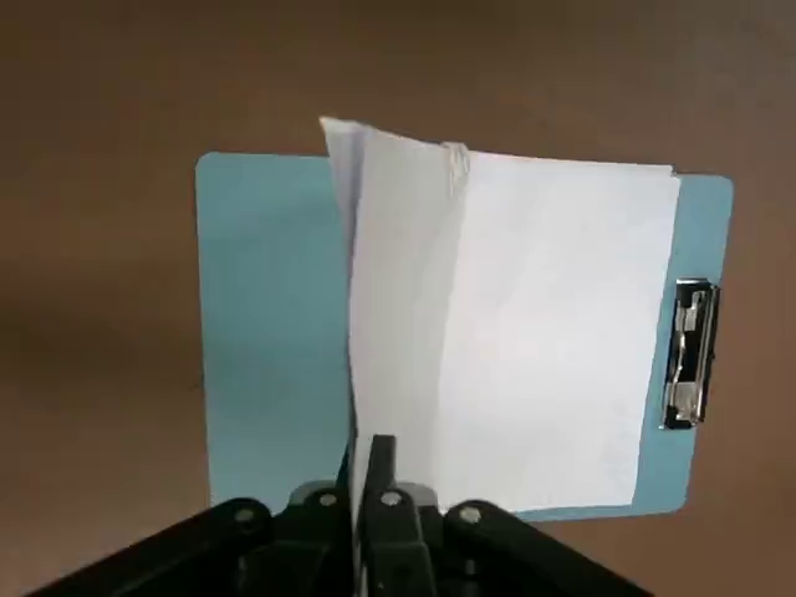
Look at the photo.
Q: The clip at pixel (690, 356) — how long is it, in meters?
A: about 0.099 meters
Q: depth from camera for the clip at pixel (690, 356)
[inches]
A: about 11.9 inches
